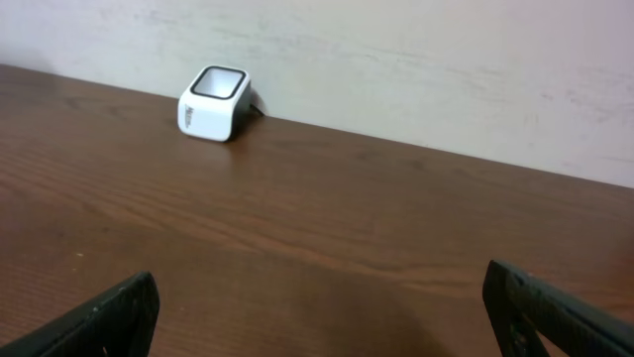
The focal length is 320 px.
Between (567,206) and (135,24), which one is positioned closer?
(567,206)

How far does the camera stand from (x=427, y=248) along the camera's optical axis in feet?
1.177

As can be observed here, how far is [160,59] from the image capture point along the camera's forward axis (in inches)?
23.15

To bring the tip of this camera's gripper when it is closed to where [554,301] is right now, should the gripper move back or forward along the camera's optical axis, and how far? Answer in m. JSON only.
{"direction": "back", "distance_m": 0.026}

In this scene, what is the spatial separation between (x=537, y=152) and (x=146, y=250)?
1.984ft

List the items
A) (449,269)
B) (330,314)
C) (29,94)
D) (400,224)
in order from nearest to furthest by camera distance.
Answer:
(330,314), (449,269), (400,224), (29,94)

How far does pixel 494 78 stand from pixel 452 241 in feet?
0.939

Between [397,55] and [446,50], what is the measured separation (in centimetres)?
7.2

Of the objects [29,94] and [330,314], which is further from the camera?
[29,94]

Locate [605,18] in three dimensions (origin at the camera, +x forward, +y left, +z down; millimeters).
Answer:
(438, -400, -218)

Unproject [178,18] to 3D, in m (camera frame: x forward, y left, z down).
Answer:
(0.547, 0.232, -0.272)

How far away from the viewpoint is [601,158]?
535 mm

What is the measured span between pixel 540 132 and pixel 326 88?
1.191ft

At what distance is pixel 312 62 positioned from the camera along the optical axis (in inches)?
21.11

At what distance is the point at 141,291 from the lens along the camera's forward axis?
0.286 feet

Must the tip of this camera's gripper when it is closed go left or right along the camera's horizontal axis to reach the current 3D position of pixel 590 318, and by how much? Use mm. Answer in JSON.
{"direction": "right", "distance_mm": 54}

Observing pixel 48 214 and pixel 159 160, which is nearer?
pixel 48 214

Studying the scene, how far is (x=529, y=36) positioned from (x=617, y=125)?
21.2cm

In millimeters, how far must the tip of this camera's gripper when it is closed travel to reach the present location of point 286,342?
180

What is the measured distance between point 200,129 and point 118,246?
227mm

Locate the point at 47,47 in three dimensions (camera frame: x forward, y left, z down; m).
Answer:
(0.615, 0.516, -0.251)

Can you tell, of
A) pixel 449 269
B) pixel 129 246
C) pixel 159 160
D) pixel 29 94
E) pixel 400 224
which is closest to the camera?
pixel 129 246

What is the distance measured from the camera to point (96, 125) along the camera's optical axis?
1.605 ft

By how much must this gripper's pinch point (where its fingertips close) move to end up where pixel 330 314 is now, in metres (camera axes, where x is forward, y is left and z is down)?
(0.179, -0.014, 0.082)

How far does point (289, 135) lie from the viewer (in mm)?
549

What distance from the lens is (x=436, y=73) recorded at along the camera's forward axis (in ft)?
1.671

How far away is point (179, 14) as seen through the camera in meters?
0.544
